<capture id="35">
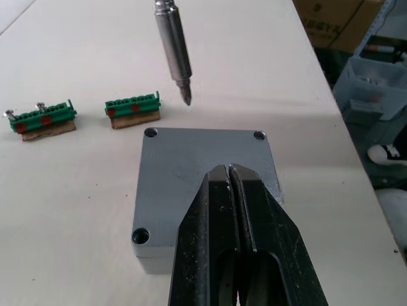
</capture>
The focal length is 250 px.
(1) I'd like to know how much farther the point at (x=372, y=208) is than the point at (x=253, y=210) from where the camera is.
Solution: 13.4cm
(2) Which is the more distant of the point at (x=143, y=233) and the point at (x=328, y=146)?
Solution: The point at (x=328, y=146)
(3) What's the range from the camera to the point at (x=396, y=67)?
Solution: 117.3cm
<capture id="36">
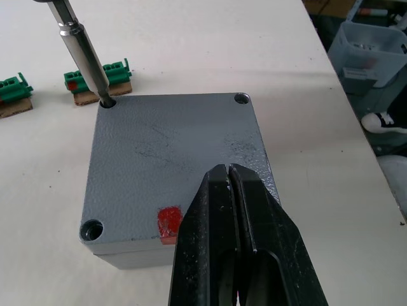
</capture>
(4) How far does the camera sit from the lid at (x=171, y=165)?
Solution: 10.6cm
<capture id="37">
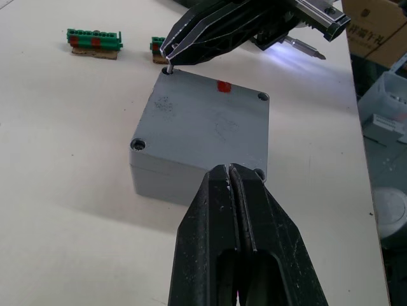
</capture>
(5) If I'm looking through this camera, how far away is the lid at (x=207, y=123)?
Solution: 15.3cm
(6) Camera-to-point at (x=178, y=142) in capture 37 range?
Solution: 14.1cm
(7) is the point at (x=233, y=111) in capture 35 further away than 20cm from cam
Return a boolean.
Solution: True
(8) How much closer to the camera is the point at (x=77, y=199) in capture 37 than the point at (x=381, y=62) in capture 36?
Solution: 89.3cm
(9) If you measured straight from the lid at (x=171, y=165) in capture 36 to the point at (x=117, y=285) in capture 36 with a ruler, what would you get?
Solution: 7.6cm
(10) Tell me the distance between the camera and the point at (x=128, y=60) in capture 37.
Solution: 25.2cm
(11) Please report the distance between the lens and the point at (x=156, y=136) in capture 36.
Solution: 11.4cm
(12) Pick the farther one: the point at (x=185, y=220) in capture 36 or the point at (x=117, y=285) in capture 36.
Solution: The point at (x=117, y=285) in capture 36
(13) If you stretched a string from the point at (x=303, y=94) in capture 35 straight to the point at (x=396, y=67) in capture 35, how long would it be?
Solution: 124.2cm
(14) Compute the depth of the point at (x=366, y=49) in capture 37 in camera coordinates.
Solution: 114.7cm
